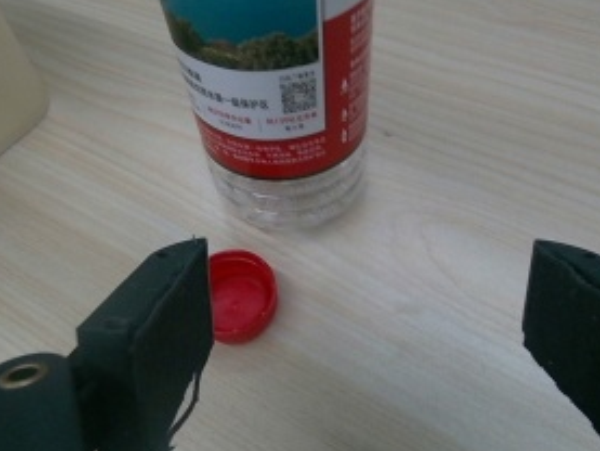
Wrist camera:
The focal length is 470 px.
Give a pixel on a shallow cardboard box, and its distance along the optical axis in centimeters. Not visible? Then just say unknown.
unknown
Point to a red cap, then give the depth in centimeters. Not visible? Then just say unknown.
[241, 293], 17 cm
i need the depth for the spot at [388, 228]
~19 cm
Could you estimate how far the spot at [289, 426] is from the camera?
~15 cm
